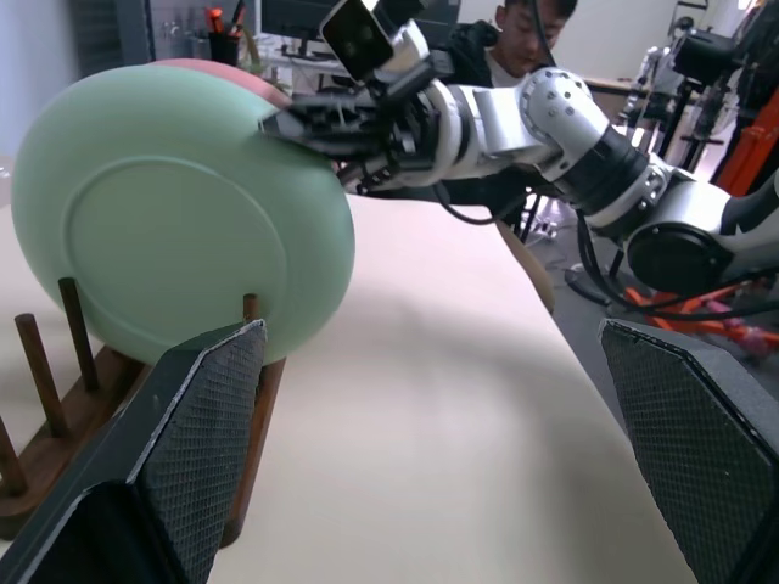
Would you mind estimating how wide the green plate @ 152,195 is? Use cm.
Best guess: 17.7 cm.
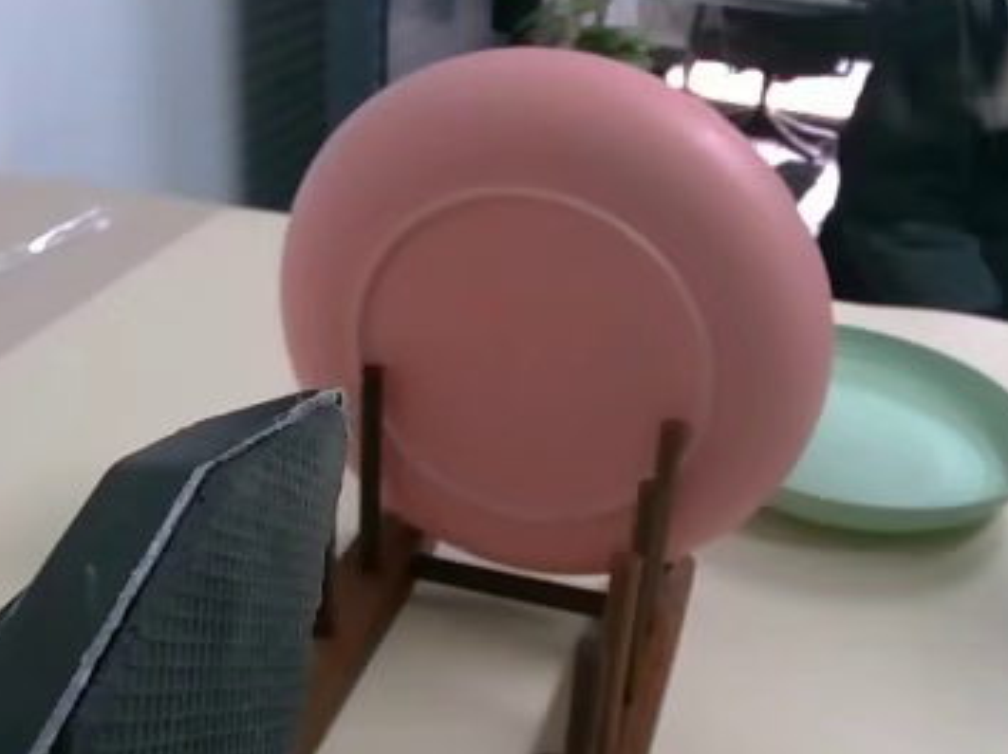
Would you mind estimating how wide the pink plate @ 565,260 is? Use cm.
Best guess: 15.3 cm.
